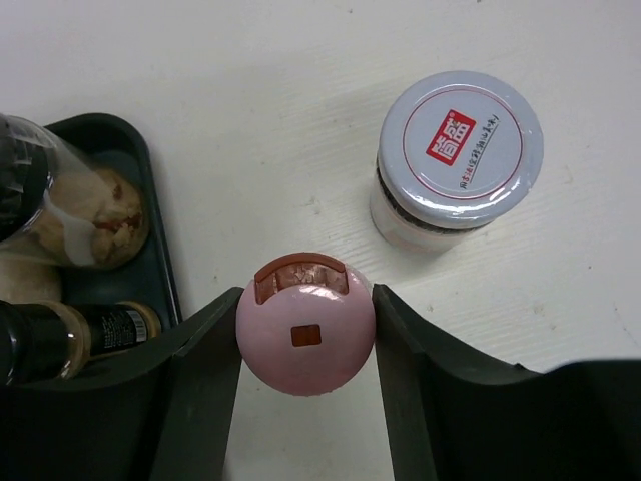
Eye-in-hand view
Input: The black tray @ x=162, y=265 farther than the white-lidded jar @ x=461, y=150 by? No need to be exact.
Output: ~78 millimeters
Input: Tell me the distance from the viewpoint to the small dark-capped bottle @ x=70, y=336. No need to be exact.
Output: ~166 millimeters
Input: Depth to the pink-capped bottle @ x=305, y=340, please. No need to be exact.
Output: ~125 millimeters
Input: From the camera's viewpoint, is the spot at pixel x=210, y=355 closer in than the spot at pixel x=372, y=237?
Output: yes
Input: Which sits further from the lens, the spot at pixel x=11, y=283 or the spot at pixel x=78, y=95?
Output: the spot at pixel x=78, y=95
Input: how far apart the black tray @ x=162, y=265 and the pink-capped bottle @ x=305, y=340
No need to be exact.
Output: ~135 millimeters
Input: Is the spot at pixel x=395, y=182 further away from the camera than the spot at pixel x=80, y=141?
Output: no
Input: How far back from the lens is the spot at pixel x=136, y=74? No need to be exact.
Output: ~273 millimeters
